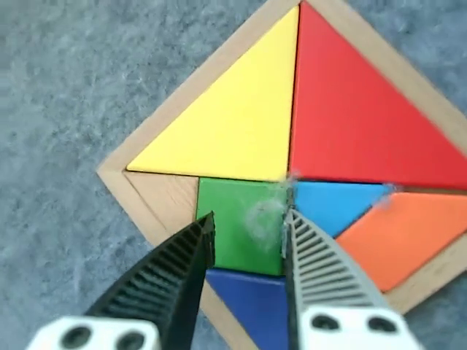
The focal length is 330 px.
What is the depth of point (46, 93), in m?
0.161
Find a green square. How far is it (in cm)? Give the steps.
Position in the image: (238, 211)
Edge pixels: (237, 270), (243, 181)
Span in pixels = √((243 − 237)² + (270 − 181)²) = 89 px
Physical span ≈ 3.6 cm
Distance = focal length × physical span ÷ span in pixels = 330 × 3.6 ÷ 89 = 13.3 cm
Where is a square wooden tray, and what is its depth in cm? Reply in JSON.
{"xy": [116, 173], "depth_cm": 14.2}
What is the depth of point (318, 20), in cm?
12.3
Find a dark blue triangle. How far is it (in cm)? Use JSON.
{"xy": [248, 299], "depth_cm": 13.0}
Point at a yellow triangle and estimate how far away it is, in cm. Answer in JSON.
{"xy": [233, 123], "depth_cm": 12.9}
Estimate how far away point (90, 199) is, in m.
0.154
